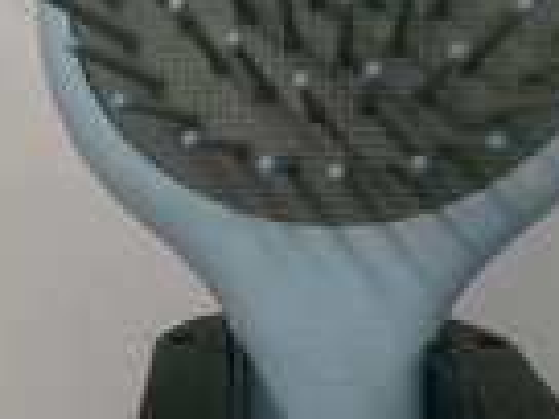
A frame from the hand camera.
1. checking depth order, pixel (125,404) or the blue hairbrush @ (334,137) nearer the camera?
The blue hairbrush @ (334,137)
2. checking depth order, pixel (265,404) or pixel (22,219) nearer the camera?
Pixel (265,404)
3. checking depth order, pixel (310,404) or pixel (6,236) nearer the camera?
Pixel (310,404)
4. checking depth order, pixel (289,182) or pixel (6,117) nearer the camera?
Pixel (289,182)
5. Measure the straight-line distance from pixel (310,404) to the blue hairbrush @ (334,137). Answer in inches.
1.1 in
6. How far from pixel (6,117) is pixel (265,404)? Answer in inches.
7.5 in
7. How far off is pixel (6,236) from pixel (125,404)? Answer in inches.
2.3 in
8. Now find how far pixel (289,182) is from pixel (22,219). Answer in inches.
6.4 in
